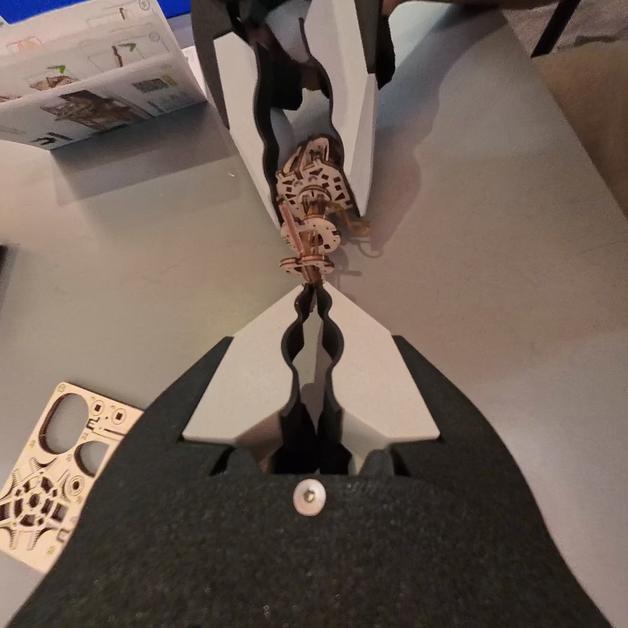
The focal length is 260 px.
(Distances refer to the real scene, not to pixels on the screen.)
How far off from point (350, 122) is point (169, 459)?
0.159m

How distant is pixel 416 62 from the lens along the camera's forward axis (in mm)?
240

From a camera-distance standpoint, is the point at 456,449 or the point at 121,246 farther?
the point at 121,246

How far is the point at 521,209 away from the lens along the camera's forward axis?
0.600 ft

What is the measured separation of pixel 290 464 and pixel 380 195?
0.633 feet

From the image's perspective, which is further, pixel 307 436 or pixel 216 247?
pixel 216 247

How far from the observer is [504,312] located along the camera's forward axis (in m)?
0.162

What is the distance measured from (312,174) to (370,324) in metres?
0.095

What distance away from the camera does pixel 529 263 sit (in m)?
0.170

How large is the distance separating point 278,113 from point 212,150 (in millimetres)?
89

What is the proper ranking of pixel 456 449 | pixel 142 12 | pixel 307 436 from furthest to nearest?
pixel 142 12, pixel 307 436, pixel 456 449

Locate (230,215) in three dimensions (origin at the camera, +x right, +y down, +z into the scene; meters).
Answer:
(-0.066, -0.078, 0.210)

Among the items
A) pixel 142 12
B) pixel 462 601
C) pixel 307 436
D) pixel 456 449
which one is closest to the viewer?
pixel 462 601

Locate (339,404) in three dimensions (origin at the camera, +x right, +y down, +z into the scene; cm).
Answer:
(0.7, 2.5, 7.2)

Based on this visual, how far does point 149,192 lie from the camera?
0.227 m

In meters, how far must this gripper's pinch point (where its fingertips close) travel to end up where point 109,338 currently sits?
0.153

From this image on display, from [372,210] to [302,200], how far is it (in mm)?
68

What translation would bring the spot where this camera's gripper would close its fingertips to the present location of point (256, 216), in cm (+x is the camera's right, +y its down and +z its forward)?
(-4.5, -6.2, 5.4)

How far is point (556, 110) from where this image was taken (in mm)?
205

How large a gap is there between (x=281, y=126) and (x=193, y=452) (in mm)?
197

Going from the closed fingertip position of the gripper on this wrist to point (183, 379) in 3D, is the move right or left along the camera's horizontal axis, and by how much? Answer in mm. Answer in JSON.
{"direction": "left", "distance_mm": 39}

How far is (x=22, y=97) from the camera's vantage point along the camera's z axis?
192mm

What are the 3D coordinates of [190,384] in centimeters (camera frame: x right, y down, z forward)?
(-3.6, 2.1, 7.8)

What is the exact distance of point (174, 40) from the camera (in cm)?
18.4

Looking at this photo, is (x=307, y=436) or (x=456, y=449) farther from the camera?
(x=307, y=436)

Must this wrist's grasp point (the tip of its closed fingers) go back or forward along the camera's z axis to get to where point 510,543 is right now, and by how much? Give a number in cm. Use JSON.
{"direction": "back", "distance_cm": 10.8}

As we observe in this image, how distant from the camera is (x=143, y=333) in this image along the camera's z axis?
0.185 metres
